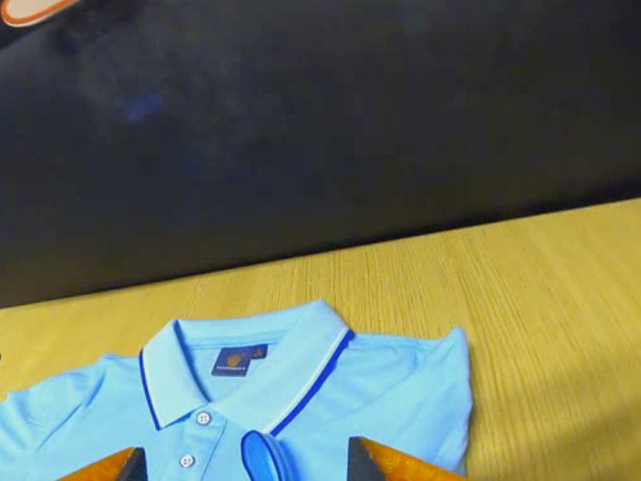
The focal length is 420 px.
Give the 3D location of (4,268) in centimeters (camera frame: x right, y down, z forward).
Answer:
(-36.9, 2.9, 37.9)

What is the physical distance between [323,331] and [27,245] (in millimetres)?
337

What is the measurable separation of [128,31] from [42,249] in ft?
0.903

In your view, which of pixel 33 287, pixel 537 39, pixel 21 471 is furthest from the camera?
pixel 33 287

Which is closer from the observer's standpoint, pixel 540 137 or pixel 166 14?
pixel 166 14

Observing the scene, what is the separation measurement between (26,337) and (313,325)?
0.334 meters

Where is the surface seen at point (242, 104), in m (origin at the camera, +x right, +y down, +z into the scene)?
(-0.057, -0.123, 0.304)

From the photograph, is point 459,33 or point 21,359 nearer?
point 459,33

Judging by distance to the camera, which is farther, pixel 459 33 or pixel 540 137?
pixel 540 137

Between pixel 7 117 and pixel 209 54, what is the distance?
0.204 metres

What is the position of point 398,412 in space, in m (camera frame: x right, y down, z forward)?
(0.046, 0.103, 0.203)

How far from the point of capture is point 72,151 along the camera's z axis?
313 millimetres

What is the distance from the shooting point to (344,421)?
0.211m

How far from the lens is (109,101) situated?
292 millimetres

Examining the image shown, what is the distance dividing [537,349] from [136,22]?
0.389 m

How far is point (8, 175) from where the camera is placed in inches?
12.43

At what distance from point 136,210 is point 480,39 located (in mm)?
346

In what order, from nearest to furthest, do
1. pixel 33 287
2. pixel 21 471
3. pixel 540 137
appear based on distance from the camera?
1. pixel 21 471
2. pixel 540 137
3. pixel 33 287

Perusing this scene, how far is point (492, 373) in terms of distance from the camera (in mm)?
223

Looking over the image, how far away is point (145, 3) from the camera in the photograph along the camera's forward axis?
0.818 feet

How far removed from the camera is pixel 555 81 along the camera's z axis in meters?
0.289

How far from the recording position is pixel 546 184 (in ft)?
1.121

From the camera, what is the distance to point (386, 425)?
199mm
